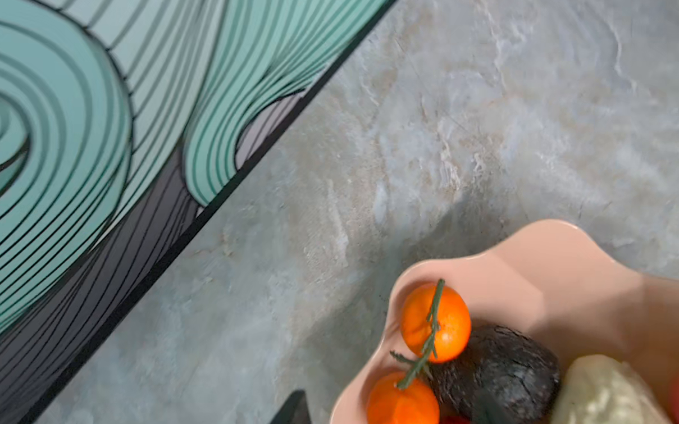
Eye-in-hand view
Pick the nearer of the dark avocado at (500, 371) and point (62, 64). The dark avocado at (500, 371).
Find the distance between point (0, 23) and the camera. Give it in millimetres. 244 millimetres.
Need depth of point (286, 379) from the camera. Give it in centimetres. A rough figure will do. 33 centimetres.
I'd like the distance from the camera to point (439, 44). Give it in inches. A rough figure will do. 14 inches.
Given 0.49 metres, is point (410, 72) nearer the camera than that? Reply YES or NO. YES.
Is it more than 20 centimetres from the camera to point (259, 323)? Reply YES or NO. YES.
